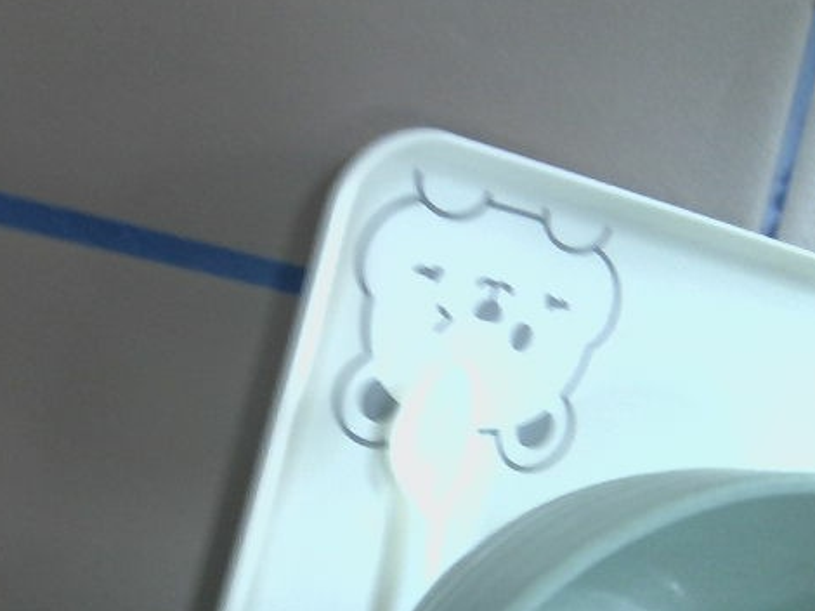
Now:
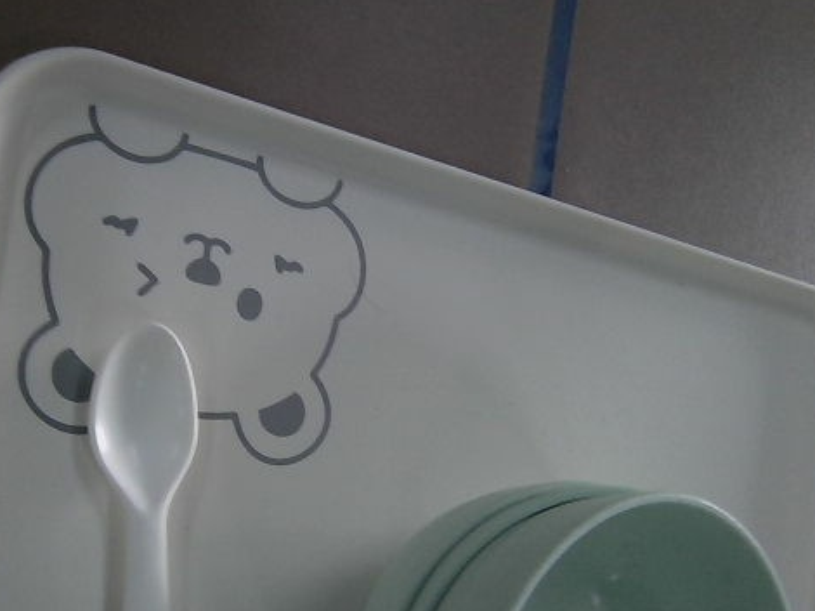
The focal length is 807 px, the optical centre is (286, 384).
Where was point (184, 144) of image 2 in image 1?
[488, 202]
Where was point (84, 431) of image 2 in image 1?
[380, 446]
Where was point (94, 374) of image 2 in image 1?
[394, 400]
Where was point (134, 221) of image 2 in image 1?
[440, 269]
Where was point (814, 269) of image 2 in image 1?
out of view
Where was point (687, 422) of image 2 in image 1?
out of view
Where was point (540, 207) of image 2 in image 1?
[769, 251]
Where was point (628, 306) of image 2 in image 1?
out of view
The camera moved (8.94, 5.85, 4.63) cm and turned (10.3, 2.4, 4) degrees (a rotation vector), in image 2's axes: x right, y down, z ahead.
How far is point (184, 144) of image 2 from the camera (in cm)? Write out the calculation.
Match in image 1: (488, 202)
Lens distortion: small
Without the rotation = (488, 202) rotated by (-10.3, -2.4, -4) degrees = (440, 339)
Shift in x = 440 - 184 = 256 px
Pixels from centre = 440 - 286 = 154 px
Depth = (focal length * move right - pixels from centre * move ahead) / shift = (807 * 8.94 - 154 * 4.63) / 256 = (7214.58 - 713.02) / 256 = 6501.56 / 256 = 25.4 cm
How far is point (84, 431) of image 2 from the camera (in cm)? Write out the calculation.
Match in image 1: (380, 446)
Lens distortion: small
Without the rotation = (380, 446) rotated by (-10.3, -2.4, -4) degrees = (357, 589)
Shift in x = 357 - 84 = 273 px
Pixels from centre = 357 - 286 = 71 px
Depth = (focal length * move right - pixels from centre * move ahead) / shift = (807 * 8.94 - 71 * 4.63) / 273 = (7214.58 - 328.73) / 273 = 6885.85 / 273 = 25.2 cm
